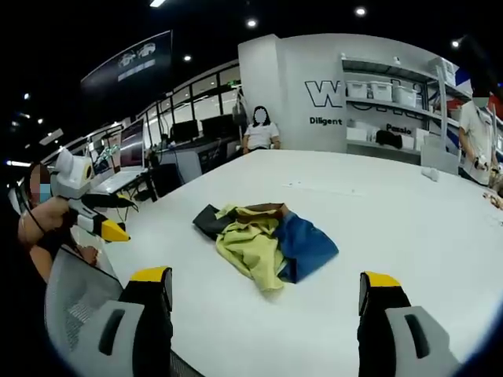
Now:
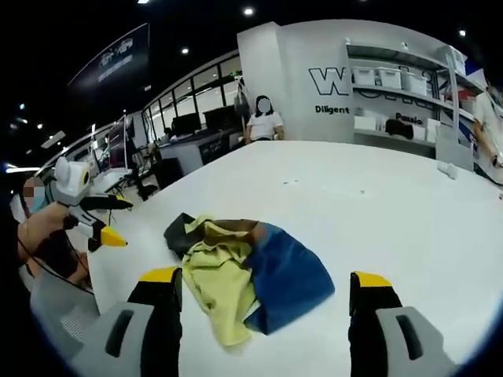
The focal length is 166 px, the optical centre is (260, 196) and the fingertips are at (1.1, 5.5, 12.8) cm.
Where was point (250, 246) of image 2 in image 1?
[278, 220]
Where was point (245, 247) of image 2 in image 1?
[273, 222]
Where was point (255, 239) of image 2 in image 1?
[283, 214]
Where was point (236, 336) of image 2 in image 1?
[275, 283]
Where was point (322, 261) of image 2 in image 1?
[326, 234]
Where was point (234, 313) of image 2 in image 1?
[272, 267]
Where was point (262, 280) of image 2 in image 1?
[287, 245]
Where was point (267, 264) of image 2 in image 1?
[288, 236]
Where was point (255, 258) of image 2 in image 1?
[280, 231]
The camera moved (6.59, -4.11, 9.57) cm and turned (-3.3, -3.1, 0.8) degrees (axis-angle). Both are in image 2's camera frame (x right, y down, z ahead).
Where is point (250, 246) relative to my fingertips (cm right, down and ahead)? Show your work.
Match in image 1: (278, 220)
Lens distortion: small
Without the rotation = (278, 220) rotated by (3.3, 3.1, -0.8) degrees = (287, 210)
Shift in x = 287 − 250 = 37 px
Pixels from centre = 287 − 260 = 27 px
Depth = (focal length × move right − pixels from centre × move ahead) / shift = (166 × 6.59 − 27 × 9.57) / 37 = (1093.94 − 258.39) / 37 = 835.55 / 37 = 22.6 cm
Right of the camera ≈ -1.5 cm
Down from the camera ≈ 6.9 cm
Offset = (right, down, depth) − fingertips = (-1.5, 6.9, 22.6) − (1.1, 5.5, 12.8) = (-2.6, 1.4, 9.8) cm
If I closed now, would that point be between the fingertips? no
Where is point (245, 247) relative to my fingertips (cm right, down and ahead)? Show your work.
Match in image 1: (273, 222)
Lens distortion: small
Without the rotation = (273, 222) rotated by (3.3, 3.1, -0.8) degrees = (282, 212)
Shift in x = 282 − 245 = 37 px
Pixels from centre = 282 − 260 = 22 px
Depth = (focal length × move right − pixels from centre × move ahead) / shift = (166 × 6.59 − 22 × 9.57) / 37 = (1093.94 − 210.54) / 37 = 883.4 / 37 = 23.9 cm
Right of the camera ≈ -2.3 cm
Down from the camera ≈ 7.5 cm
Offset = (right, down, depth) − fingertips = (-2.3, 7.5, 23.9) − (1.1, 5.5, 12.8) = (-3.4, 2.0, 11.1) cm
If I closed now, would that point be between the fingertips? no
